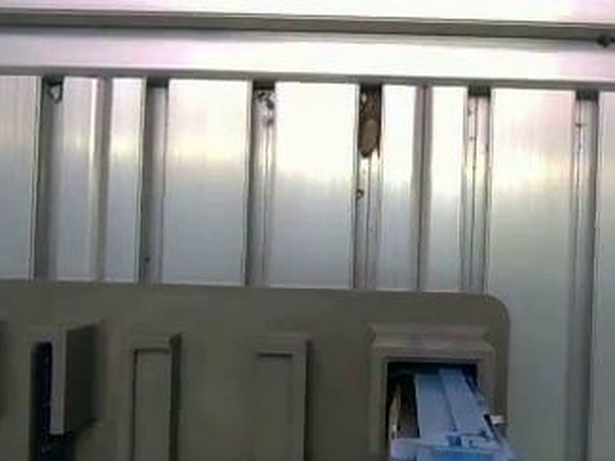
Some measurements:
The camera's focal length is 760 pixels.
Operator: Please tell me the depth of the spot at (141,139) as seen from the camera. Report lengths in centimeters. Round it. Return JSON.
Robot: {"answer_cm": 29}
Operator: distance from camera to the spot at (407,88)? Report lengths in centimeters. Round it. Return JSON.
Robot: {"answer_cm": 28}
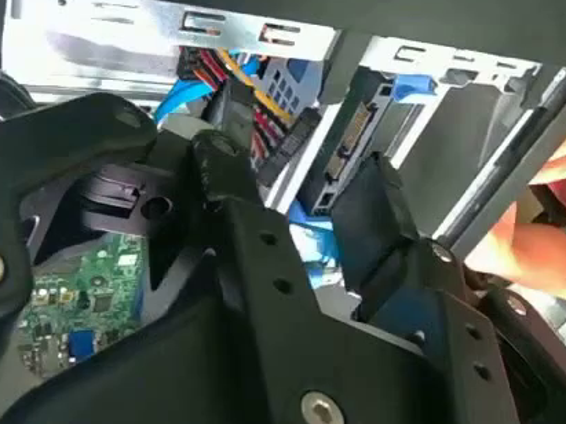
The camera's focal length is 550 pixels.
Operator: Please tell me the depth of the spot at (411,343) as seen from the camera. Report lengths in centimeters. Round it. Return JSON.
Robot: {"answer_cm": 10}
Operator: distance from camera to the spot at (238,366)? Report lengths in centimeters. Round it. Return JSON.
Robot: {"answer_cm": 7}
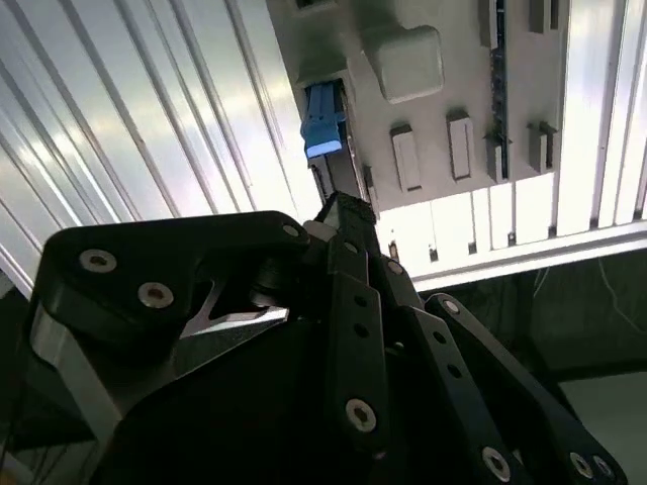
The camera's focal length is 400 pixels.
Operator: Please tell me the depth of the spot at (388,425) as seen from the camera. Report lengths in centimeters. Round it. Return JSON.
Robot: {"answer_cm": 6}
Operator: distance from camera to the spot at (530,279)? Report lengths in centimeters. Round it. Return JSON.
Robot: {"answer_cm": 147}
